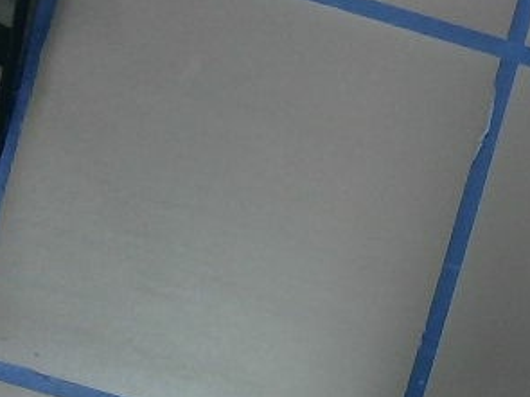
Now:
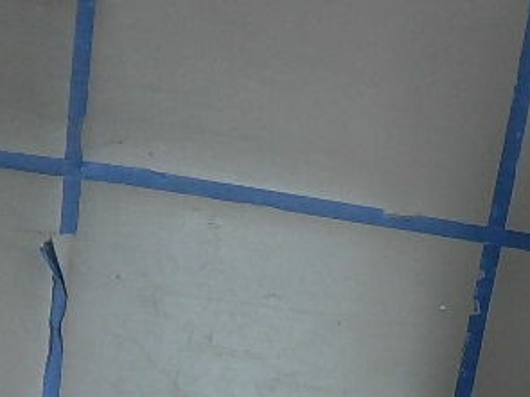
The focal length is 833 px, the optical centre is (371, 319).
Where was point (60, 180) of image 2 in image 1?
out of view
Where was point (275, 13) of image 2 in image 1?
[187, 231]
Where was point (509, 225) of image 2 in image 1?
out of view
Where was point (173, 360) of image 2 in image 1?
out of view
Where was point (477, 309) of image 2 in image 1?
out of view
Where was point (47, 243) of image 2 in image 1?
out of view
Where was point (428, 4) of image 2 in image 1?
[343, 242]
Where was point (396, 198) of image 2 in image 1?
out of view
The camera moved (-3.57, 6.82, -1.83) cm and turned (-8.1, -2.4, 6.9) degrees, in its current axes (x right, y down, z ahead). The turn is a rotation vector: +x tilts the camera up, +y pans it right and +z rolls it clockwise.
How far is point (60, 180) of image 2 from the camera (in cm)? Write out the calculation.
Match in image 1: out of view, so can't triangulate
Depth ≈ 47.1 cm
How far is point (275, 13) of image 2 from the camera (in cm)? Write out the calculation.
Match in image 1: (187, 231)
Lens distortion: small
With the camera's turn undone = (187, 231) rotated by (8.1, 2.4, -6.9) degrees = (203, 132)
Parallax in y = 132 − 13 = 119 px
Pixels from centre = 132 − 319 = -187 px
Depth = (focal length × move down − pixels from centre × move ahead) ÷ parallax = (833 × 6.82 − (-187) × (-1.83)) ÷ 119 = (5681.06 − 342.21) ÷ 119 = 5338.85 ÷ 119 = 44.9 cm
